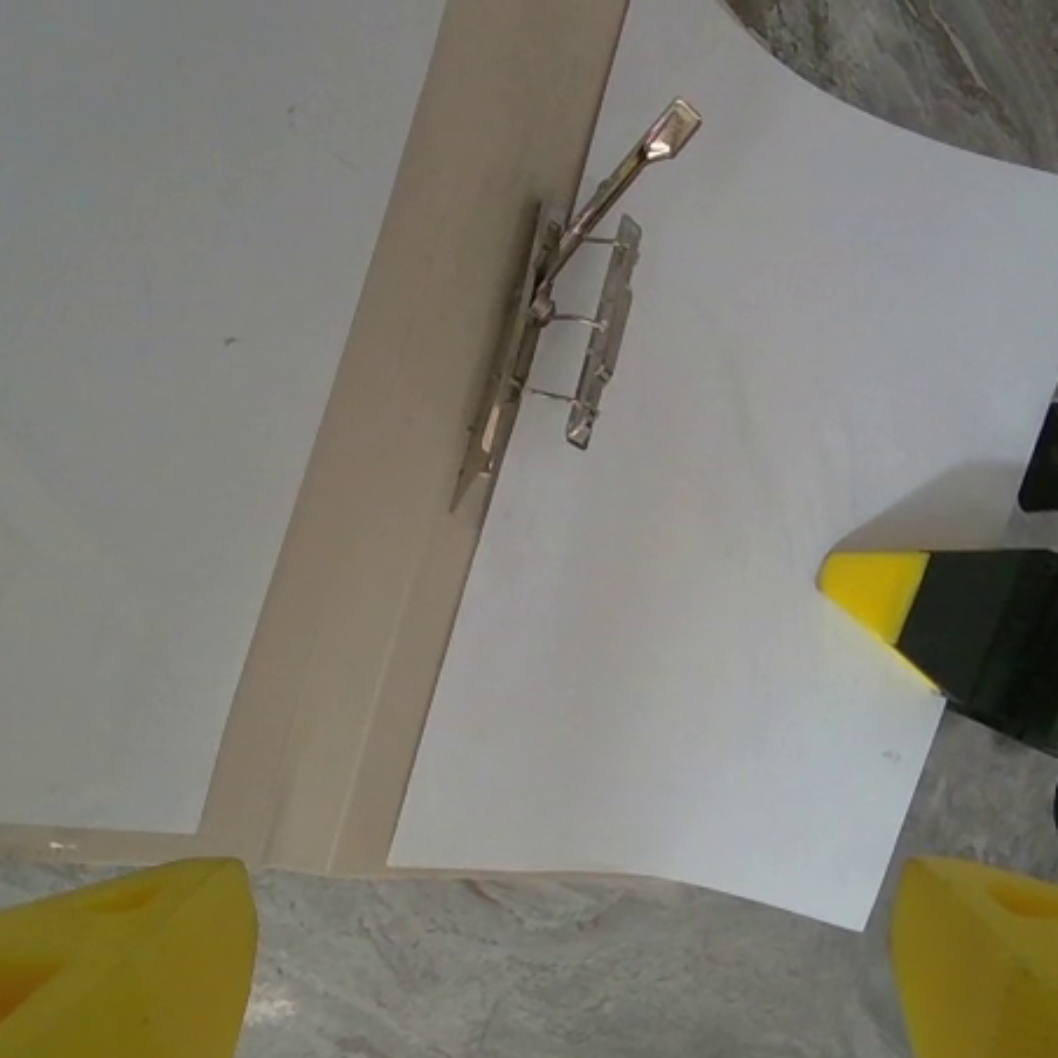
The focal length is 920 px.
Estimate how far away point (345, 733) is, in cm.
25.2
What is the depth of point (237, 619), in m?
0.227
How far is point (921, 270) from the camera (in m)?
0.366
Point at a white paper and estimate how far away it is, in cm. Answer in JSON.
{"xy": [658, 708], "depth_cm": 33.9}
